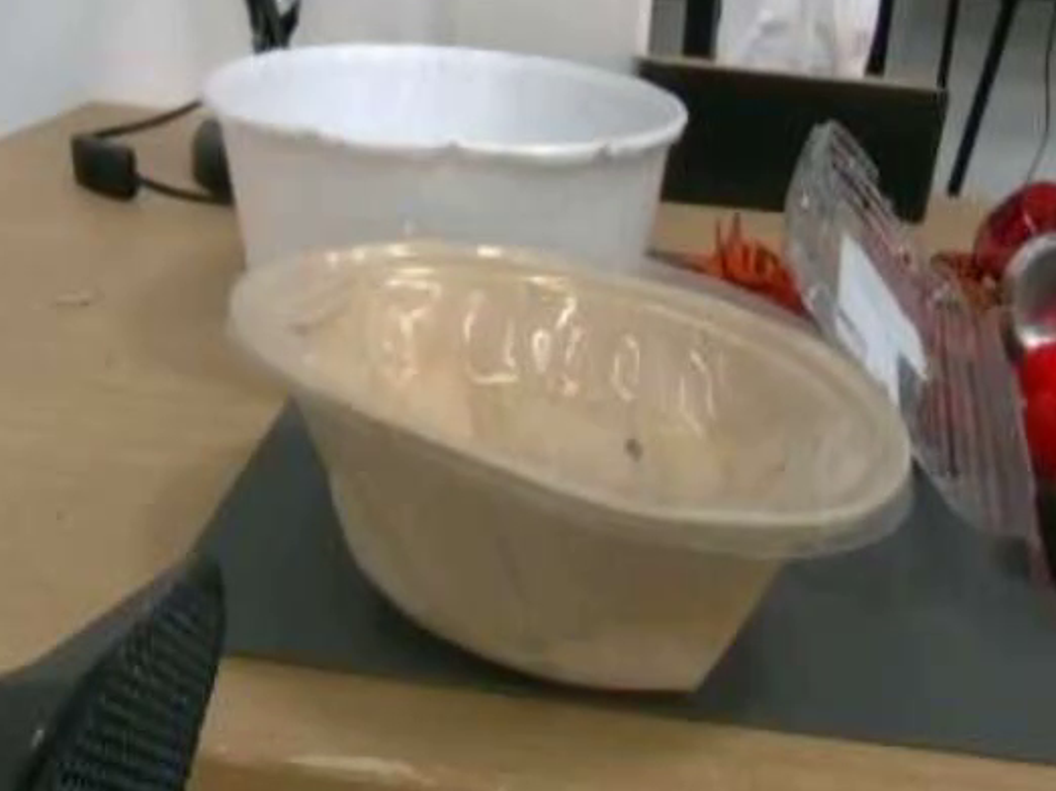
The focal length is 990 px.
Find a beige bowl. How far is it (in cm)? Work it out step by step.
Position in the image: (620, 452)
Endpoints: (514, 666), (595, 272)
Apparent size = √((595 − 514)² + (666 − 272)²) = 402 px
True size ≈ 12.1 cm
Depth = focal length × true size / apparent size = 990 × 12.1 / 402 = 29.8 cm
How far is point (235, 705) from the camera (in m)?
0.26
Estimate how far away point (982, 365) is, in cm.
40.7
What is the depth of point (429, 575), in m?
0.26
